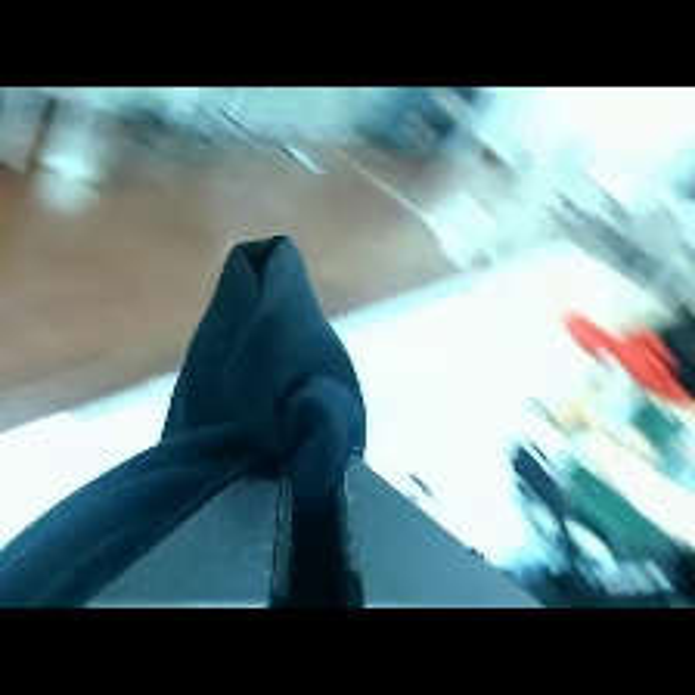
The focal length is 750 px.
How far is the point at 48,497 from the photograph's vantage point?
0.84 meters

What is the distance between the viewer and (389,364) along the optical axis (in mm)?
1469

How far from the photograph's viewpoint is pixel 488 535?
46.76 inches

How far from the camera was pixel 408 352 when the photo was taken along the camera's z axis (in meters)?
1.54

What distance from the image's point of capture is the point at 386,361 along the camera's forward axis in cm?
147.2

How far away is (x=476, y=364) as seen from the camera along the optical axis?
5.425 ft

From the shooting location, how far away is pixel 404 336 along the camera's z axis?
1.60 meters
